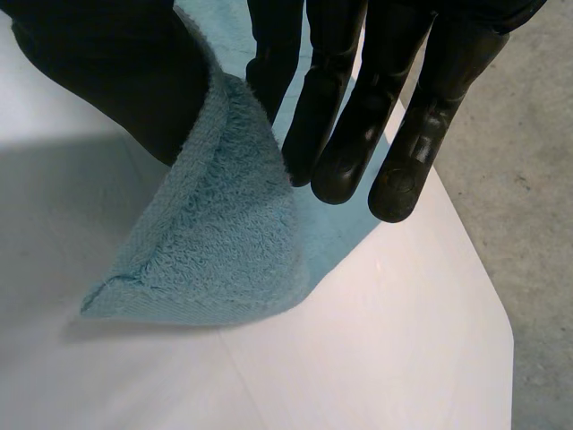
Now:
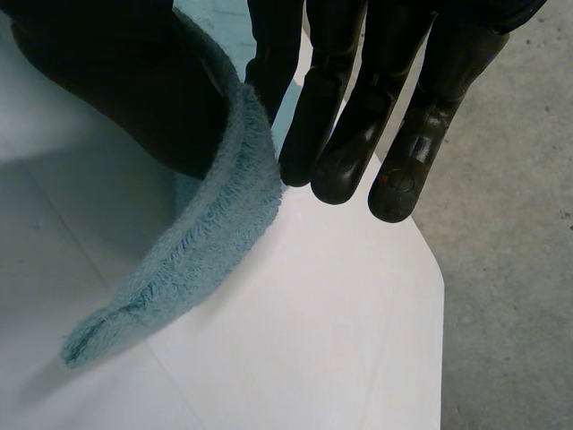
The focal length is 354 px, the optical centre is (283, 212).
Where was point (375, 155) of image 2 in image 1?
[447, 195]
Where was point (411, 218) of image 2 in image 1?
[481, 262]
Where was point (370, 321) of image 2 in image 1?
[439, 376]
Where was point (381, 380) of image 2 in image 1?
out of view
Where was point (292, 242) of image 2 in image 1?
[369, 290]
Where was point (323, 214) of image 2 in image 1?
[398, 261]
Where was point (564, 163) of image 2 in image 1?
out of view
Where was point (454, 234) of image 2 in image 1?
[529, 286]
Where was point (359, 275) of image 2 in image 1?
[430, 326]
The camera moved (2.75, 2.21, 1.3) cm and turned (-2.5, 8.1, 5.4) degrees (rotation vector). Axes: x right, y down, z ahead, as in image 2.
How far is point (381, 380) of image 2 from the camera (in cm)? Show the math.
Same point in image 1: out of view, so can't triangulate
Depth ≈ 31.1 cm
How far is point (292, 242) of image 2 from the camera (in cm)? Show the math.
Same point in image 1: (369, 290)
Lens distortion: small
Without the rotation = (369, 290) rotated by (2.5, -8.1, -5.4) degrees = (323, 266)
Parallax in x = 323 − 292 = 31 px
Pixels from centre = 323 − 283 = 40 px
Depth = (focal length × move right − pixels from centre × move ahead) ÷ parallax = (354 × 2.75 − 40 × 1.3) ÷ 31 = (973.5 − 52) ÷ 31 = 921.5 ÷ 31 = 29.7 cm
